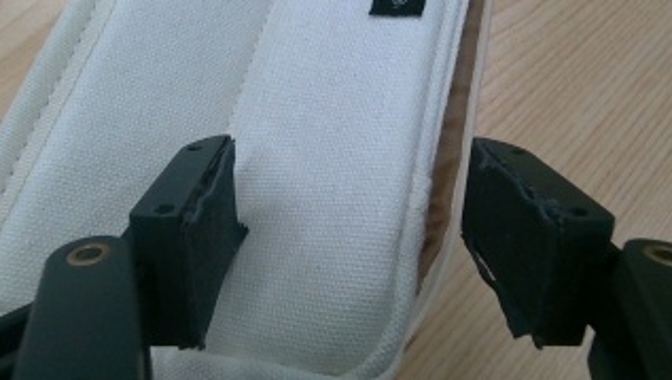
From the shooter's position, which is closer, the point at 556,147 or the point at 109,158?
the point at 109,158

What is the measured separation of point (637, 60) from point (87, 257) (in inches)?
6.98

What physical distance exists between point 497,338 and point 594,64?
0.327 ft

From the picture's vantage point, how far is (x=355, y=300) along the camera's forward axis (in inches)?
3.91

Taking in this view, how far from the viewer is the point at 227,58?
0.474 feet

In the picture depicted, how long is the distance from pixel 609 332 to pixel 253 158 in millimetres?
90

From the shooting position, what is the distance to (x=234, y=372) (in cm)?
9.8

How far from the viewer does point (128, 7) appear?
14.9 centimetres

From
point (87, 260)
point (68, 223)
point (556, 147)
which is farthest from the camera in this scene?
point (556, 147)

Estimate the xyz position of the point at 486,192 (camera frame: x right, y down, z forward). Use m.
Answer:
(0.031, 0.000, 0.095)

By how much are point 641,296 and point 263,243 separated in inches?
3.00

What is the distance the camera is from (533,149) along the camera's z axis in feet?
0.486

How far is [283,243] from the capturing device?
110 millimetres

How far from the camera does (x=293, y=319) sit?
101 millimetres

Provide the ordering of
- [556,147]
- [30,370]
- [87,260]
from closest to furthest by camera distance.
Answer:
[30,370], [87,260], [556,147]

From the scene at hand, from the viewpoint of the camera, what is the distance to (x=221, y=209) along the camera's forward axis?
0.307ft

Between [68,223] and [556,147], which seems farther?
[556,147]

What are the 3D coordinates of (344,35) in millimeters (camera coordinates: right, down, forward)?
(2, -47, 138)

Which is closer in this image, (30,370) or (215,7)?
(30,370)

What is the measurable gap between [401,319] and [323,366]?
1.9cm

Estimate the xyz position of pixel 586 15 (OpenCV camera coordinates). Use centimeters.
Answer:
(8.9, -6.2, 16.5)

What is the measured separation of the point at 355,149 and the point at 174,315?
0.198 ft

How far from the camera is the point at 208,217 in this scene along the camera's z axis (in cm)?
8.4
